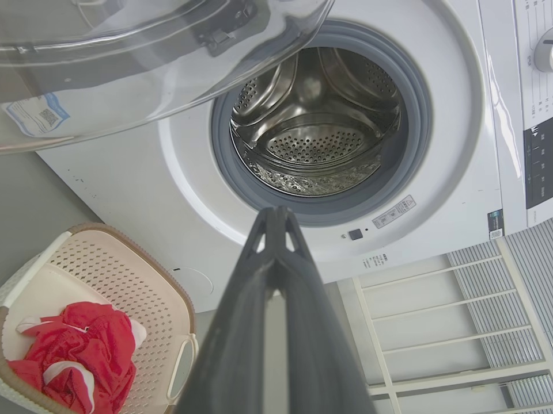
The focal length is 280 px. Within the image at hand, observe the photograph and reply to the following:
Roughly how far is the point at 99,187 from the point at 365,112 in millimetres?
499

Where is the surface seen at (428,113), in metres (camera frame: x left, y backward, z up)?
(-0.230, -0.413, 0.141)

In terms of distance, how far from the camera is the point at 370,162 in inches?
19.08

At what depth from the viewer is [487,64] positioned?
1.168 ft

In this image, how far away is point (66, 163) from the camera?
0.505m

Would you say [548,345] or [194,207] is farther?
[548,345]

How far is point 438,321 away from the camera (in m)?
1.309

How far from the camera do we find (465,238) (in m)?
0.518

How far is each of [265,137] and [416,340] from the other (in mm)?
1331

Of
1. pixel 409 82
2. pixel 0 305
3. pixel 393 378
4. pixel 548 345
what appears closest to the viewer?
pixel 0 305

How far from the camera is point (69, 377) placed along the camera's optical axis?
0.363m

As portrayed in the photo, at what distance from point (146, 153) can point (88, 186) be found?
0.154 metres

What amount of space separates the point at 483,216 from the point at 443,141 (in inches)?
6.71

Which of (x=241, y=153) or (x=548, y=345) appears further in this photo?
(x=548, y=345)

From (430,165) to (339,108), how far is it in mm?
179

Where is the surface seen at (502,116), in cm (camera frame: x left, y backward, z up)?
(-33.3, -39.4, 13.3)

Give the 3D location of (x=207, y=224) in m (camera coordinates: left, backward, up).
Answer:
(0.137, -0.557, -0.035)

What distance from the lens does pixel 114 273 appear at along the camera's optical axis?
520 millimetres

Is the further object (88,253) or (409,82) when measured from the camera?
(88,253)

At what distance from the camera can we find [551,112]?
39.6 cm

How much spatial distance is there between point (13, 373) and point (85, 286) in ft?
0.809

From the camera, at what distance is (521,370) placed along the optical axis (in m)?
1.066

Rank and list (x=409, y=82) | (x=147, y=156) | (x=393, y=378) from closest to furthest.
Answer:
(x=409, y=82) → (x=147, y=156) → (x=393, y=378)
